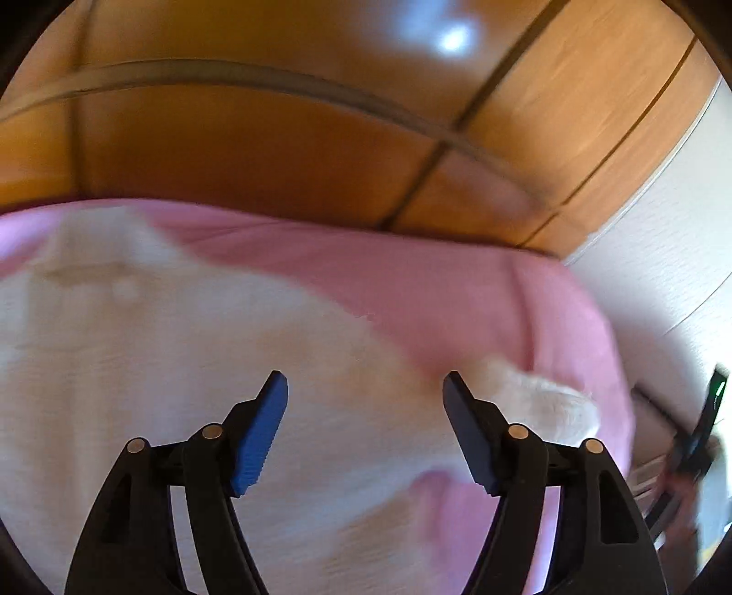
Could you estimate how much farther the spot at (x=477, y=370) is from the camera than the spot at (x=283, y=446) in cm?
Answer: ~10.8 centimetres
Quick one: depth of the spot at (x=282, y=287) in cm?
Answer: ~19.9 centimetres
Find which of the spot at (x=137, y=420) and the spot at (x=440, y=186) lies farther from the camera.
Answer: the spot at (x=440, y=186)
Where along the depth axis is the spot at (x=476, y=202), counting from the camera in cm?
Answer: ~39.2 centimetres
how about the spot at (x=331, y=463), is it farther than 6.1 centimetres from the camera
(yes/no)
Answer: yes
